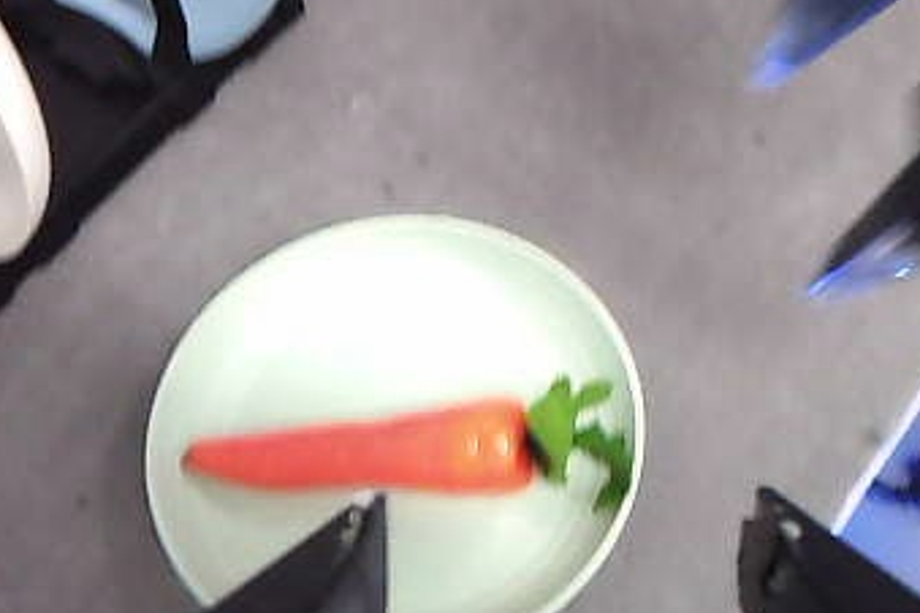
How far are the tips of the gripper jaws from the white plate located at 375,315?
425 millimetres

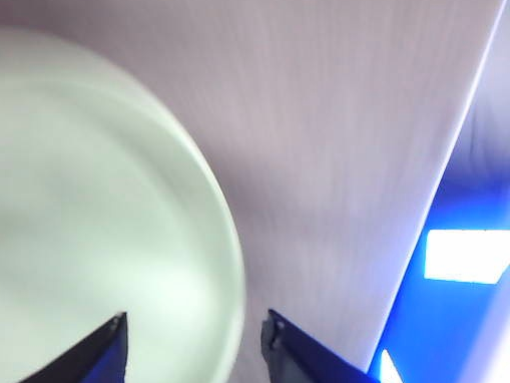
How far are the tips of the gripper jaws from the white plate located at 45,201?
121 millimetres

